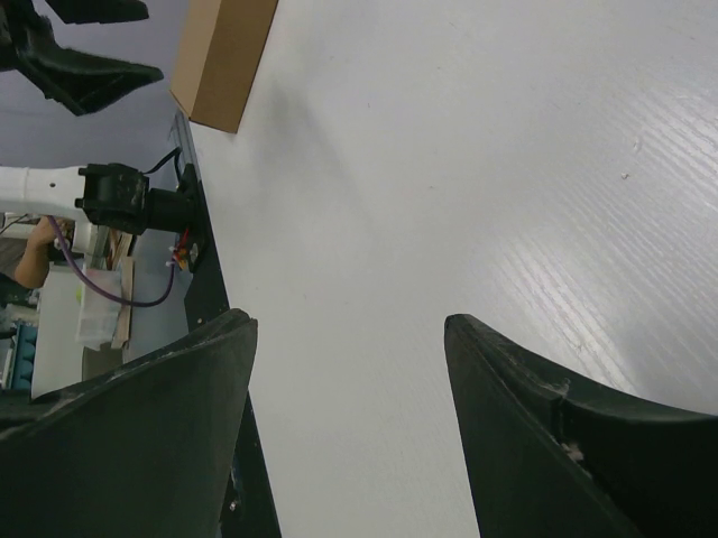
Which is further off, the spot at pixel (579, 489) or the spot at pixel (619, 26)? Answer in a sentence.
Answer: I think the spot at pixel (619, 26).
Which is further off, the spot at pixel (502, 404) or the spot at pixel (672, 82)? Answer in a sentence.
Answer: I think the spot at pixel (672, 82).
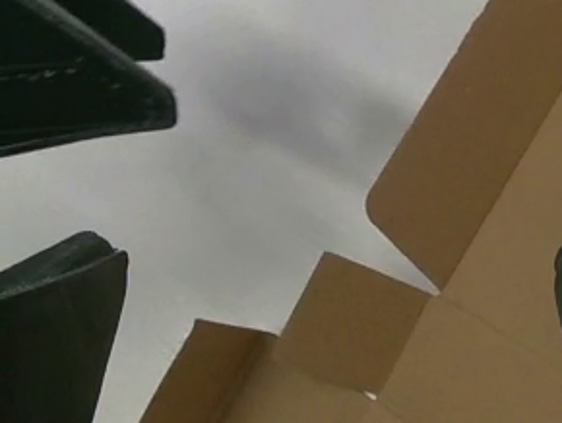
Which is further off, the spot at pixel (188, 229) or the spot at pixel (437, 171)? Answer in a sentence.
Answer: I think the spot at pixel (188, 229).
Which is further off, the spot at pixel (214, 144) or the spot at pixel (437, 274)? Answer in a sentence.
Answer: I think the spot at pixel (214, 144).
